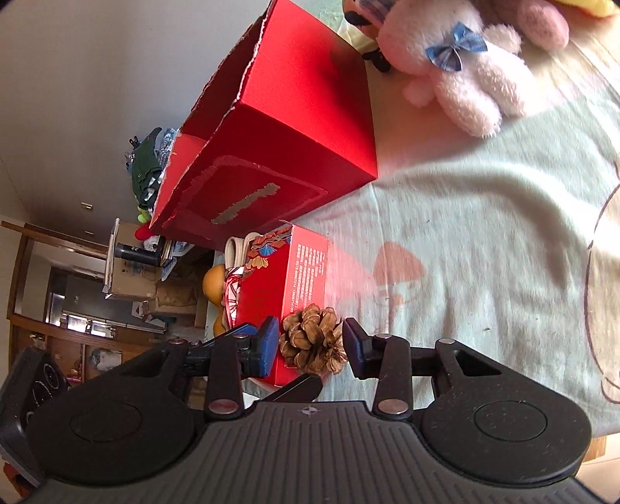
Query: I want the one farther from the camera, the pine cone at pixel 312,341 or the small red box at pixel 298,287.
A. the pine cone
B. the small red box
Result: B
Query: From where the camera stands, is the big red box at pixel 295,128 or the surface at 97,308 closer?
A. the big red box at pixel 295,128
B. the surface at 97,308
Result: A
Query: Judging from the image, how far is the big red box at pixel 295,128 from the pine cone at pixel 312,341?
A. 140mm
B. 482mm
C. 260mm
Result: A
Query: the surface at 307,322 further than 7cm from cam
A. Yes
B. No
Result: A
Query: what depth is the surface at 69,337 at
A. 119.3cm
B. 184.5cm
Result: B
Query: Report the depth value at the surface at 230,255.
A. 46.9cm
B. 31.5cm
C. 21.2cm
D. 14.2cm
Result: B
